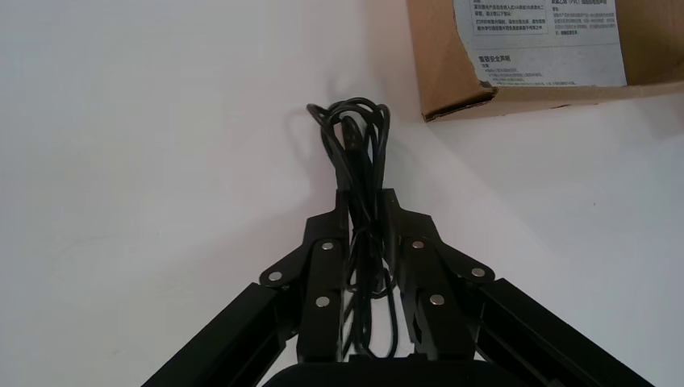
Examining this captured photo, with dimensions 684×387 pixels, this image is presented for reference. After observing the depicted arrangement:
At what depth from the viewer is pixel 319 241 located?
0.114 m

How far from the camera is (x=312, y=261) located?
0.342 ft

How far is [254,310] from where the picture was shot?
0.284ft

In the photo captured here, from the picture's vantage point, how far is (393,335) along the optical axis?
191mm

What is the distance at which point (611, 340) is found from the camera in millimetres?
248

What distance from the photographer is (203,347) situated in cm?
7.6

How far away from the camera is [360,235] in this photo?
0.491 ft

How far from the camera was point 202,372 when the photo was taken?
71mm
